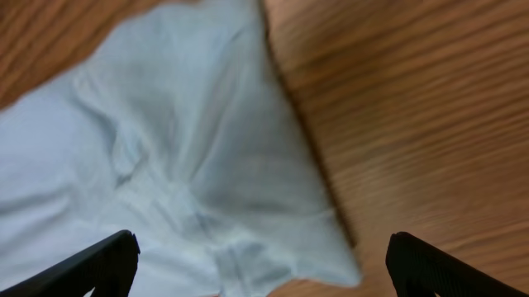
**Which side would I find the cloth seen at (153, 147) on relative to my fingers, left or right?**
left

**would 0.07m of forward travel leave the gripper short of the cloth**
yes

